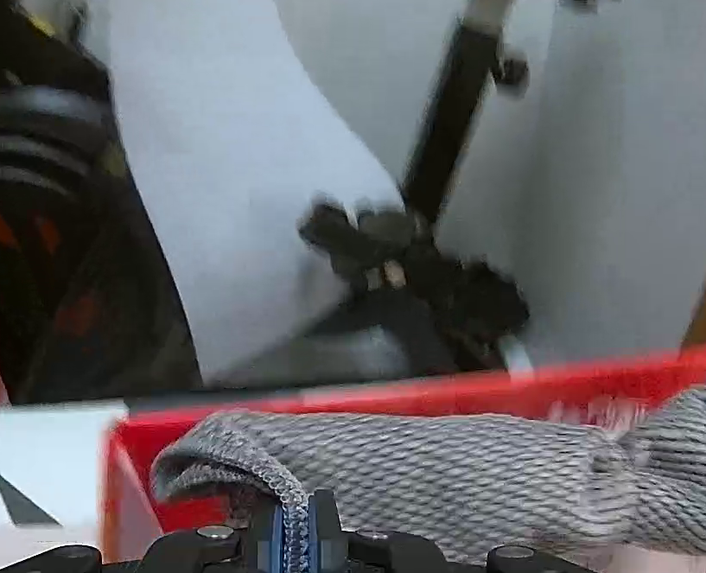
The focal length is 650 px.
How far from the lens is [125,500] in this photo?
0.199m

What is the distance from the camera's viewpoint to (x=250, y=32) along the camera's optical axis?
0.850 meters

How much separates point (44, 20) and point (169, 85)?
17.5cm

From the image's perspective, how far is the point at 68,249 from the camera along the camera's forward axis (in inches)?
30.96

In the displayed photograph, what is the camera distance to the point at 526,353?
3.996 ft

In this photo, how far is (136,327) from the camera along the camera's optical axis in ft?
2.836

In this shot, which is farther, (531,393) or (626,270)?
(626,270)

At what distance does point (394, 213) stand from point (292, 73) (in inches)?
12.01

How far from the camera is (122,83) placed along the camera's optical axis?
0.679m

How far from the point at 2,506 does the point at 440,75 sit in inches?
27.48

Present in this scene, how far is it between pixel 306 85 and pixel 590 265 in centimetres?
52.6

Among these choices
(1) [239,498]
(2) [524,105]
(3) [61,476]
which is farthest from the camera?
(2) [524,105]

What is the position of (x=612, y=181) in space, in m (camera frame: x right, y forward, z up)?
(0.395, 0.925, 0.166)

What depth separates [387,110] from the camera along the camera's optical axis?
1057 millimetres

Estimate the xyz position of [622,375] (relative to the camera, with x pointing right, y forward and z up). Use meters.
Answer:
(0.114, 0.254, -0.035)

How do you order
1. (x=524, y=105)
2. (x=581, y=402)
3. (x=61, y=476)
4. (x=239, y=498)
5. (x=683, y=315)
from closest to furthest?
(x=239, y=498) < (x=581, y=402) < (x=61, y=476) < (x=683, y=315) < (x=524, y=105)

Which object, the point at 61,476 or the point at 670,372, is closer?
the point at 670,372

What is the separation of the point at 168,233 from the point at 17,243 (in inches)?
9.63

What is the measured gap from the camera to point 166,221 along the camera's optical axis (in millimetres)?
695

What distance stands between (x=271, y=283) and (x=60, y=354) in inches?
14.04

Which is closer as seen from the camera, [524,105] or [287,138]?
[287,138]

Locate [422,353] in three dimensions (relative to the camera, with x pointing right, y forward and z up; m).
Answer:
(0.118, 1.080, -0.110)

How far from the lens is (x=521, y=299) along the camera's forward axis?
1.217 m
